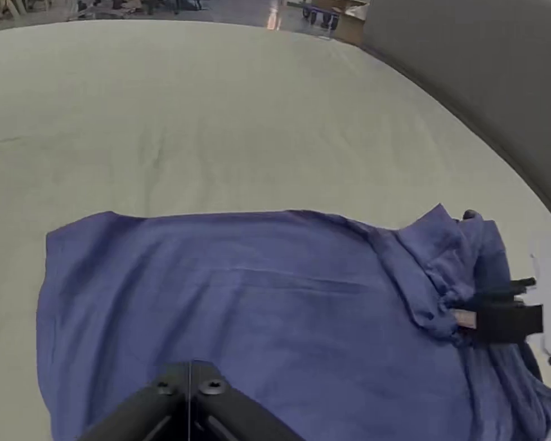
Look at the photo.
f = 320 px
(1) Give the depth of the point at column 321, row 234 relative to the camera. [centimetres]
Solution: Somewhere near 36.7 centimetres.
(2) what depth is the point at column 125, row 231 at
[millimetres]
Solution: Maybe 288 millimetres.
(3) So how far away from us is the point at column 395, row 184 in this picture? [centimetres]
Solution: 50.4 centimetres or so.
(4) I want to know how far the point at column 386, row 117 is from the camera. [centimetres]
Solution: Estimated at 72.7 centimetres.
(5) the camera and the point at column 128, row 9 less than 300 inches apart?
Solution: yes
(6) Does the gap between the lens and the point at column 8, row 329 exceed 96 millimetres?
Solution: yes
